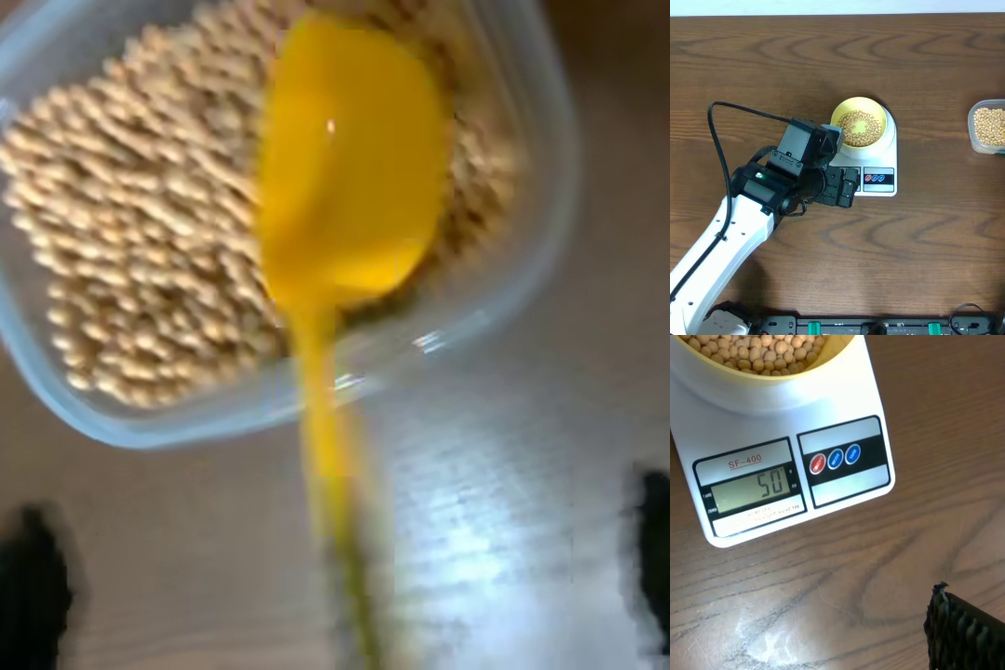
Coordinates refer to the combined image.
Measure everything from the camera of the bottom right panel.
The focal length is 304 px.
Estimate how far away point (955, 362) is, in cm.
27.3
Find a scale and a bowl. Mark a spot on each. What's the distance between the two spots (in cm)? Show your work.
Scale: at (772, 423), depth ≈ 20.6 cm
Bowl: at (764, 362), depth ≈ 17.1 cm
Gap in the image plane ≈ 2.6 cm
Depth gap = 20.6 - 17.1 = 3.5 cm
Straight-line distance = sqrt(gap in the image plane^2 + depth gap^2) = sqrt(2.6^2 + 3.5^2) = 4.4 cm
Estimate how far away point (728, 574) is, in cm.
22.2
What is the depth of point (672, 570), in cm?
21.2
